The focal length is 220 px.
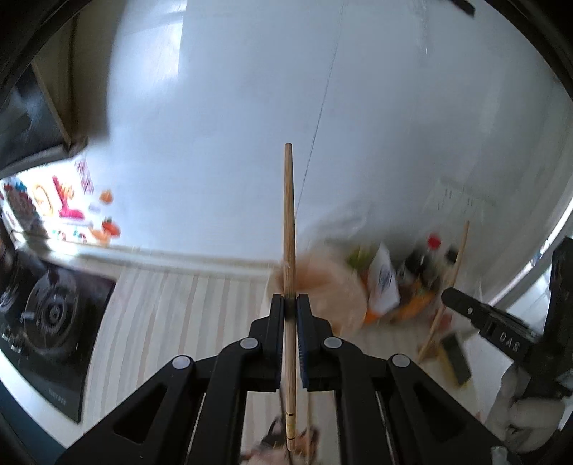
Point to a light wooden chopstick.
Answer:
[288, 229]

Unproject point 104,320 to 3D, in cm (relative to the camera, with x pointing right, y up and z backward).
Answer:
(-40.6, -18.4, -34.5)

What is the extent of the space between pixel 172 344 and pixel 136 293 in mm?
161

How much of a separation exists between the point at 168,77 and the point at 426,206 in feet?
1.683

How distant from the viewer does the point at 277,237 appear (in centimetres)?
44.7

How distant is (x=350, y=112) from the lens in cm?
27.5

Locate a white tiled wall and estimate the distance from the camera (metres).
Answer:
(394, 143), 0.304 metres

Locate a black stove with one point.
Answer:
(54, 314)

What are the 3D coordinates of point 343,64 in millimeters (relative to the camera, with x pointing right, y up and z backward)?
(79, 235, -224)

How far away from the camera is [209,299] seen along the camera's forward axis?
0.452 metres

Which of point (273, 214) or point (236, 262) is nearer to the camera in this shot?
point (273, 214)

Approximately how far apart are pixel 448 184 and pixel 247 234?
1.392 ft

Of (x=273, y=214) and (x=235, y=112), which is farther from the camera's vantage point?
(x=273, y=214)

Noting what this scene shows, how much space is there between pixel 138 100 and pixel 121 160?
0.119m

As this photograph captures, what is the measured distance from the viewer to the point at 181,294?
447 millimetres

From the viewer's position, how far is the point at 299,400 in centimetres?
31.7

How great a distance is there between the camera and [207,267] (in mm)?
487

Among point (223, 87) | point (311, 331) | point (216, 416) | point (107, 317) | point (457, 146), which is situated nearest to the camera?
point (216, 416)

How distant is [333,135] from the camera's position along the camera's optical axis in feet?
0.987

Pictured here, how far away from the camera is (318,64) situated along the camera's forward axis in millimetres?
226
